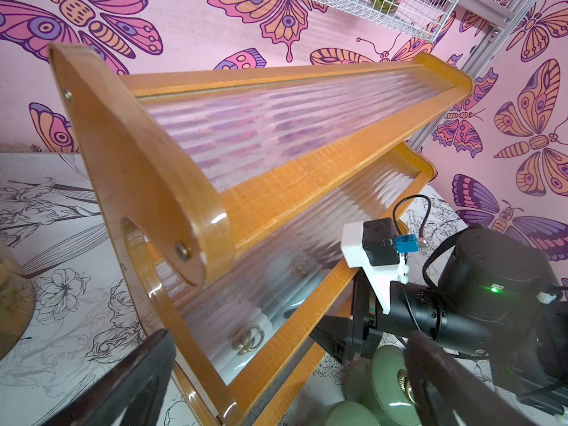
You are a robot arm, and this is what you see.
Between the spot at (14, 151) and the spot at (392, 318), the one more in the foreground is the spot at (392, 318).
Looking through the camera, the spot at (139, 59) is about thirty-nine centimetres away.
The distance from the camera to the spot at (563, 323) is twenty centimetres.
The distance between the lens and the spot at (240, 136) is thirteen centimetres.
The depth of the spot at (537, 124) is fifty-six centimetres.
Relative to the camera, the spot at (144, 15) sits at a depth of thirty-five centimetres.
